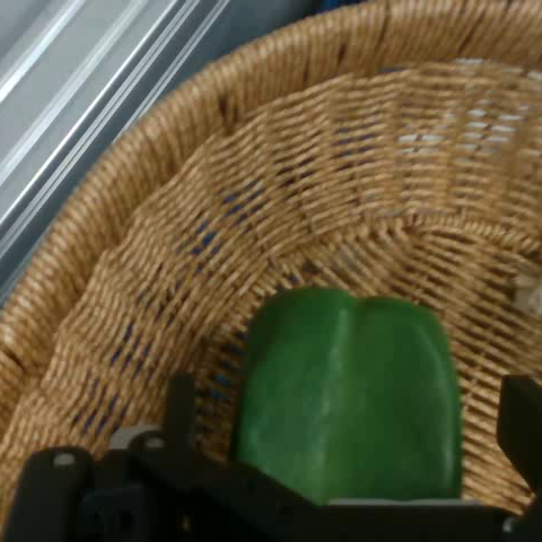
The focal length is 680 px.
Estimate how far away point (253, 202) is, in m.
0.237
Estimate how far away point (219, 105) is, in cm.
20.4
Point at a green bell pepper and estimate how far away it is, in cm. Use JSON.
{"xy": [349, 390], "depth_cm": 17.6}
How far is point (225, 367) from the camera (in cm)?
23.9
